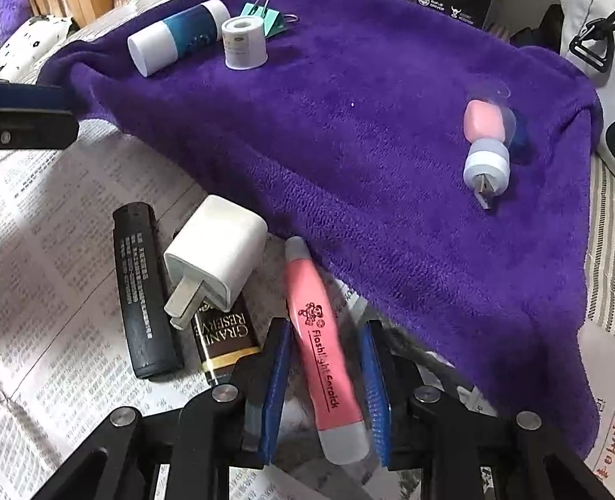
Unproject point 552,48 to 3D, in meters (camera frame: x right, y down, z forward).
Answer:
(0.245, -0.205, 0.229)

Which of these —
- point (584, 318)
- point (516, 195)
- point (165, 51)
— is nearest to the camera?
point (584, 318)

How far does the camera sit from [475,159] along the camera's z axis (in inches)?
5.56

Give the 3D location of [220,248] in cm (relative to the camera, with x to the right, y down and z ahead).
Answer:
(-2.8, 0.0, 10.5)

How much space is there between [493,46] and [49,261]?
315 mm

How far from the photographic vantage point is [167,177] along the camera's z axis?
0.165 meters

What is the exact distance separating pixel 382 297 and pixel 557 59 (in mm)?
227

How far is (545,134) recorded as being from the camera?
0.171 m

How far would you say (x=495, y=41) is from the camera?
18.3 cm

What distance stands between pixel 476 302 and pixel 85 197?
0.642 feet

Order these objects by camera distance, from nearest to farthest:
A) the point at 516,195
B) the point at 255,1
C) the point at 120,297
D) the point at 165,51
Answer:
the point at 120,297 < the point at 516,195 < the point at 165,51 < the point at 255,1

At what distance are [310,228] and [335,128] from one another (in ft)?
0.271

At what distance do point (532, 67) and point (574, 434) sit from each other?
0.754 feet

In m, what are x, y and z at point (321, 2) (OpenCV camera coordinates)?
(0.009, -0.213, 0.234)

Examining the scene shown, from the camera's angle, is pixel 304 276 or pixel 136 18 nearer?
pixel 304 276

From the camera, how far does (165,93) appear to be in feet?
0.636

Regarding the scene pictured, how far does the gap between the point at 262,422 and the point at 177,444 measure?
0.021 meters

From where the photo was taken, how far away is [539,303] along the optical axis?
95mm

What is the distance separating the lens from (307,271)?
12.5 cm

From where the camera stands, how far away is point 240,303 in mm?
124

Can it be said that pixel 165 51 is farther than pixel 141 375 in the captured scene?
Yes

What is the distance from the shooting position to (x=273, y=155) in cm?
16.5

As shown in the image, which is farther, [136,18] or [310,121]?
[136,18]
